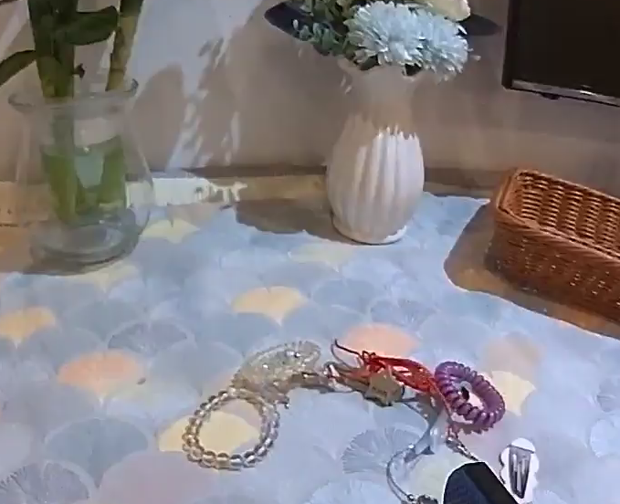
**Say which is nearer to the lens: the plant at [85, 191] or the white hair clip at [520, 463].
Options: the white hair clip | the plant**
the white hair clip

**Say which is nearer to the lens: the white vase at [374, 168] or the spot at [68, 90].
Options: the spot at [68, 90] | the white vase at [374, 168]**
the spot at [68, 90]

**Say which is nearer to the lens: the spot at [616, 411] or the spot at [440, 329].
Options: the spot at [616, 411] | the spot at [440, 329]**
the spot at [616, 411]

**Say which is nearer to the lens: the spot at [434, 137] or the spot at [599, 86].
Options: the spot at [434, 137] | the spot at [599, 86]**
the spot at [599, 86]

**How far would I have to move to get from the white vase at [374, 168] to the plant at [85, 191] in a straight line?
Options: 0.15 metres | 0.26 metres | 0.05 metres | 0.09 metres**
0.26 metres

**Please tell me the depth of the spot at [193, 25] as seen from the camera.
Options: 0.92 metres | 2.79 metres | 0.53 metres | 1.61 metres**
0.53 metres

